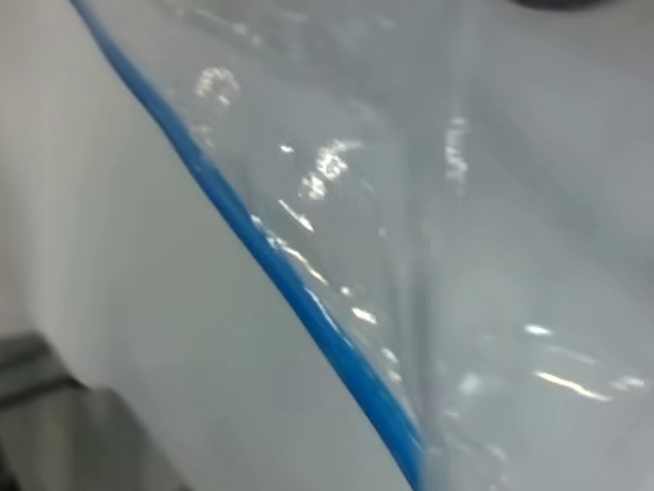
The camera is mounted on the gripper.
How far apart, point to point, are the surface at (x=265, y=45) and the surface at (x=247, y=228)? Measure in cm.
~6.6cm
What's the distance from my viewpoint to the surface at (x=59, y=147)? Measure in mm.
~544mm
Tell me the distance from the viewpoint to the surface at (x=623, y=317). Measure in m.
~0.230m
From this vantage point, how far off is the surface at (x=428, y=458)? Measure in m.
~0.300m
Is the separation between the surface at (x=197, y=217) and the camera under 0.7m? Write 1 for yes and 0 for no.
1
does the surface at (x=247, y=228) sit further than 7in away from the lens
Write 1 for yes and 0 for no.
1
